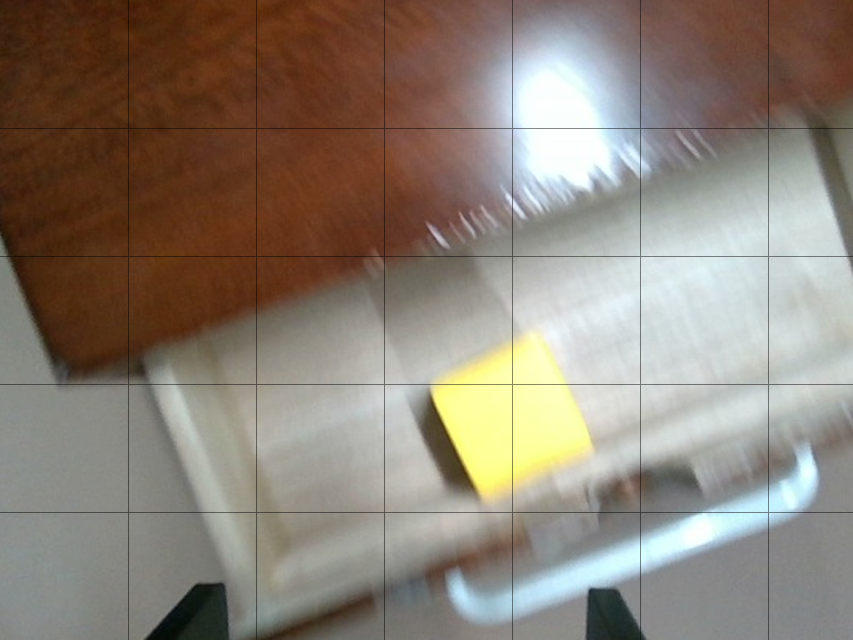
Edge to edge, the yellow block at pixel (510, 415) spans 5.7 cm.
